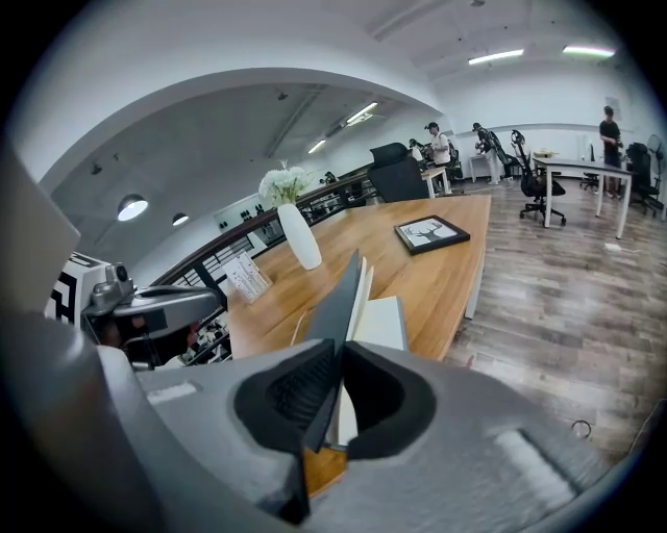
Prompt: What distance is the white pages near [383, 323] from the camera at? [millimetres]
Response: 219 millimetres

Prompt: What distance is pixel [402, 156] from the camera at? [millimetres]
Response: 1121 millimetres

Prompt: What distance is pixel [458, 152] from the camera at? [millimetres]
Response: 3309 millimetres

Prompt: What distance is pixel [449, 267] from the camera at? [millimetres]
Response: 265 millimetres

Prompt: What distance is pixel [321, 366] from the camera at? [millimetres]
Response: 86 millimetres

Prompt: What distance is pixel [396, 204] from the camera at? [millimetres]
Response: 839 millimetres

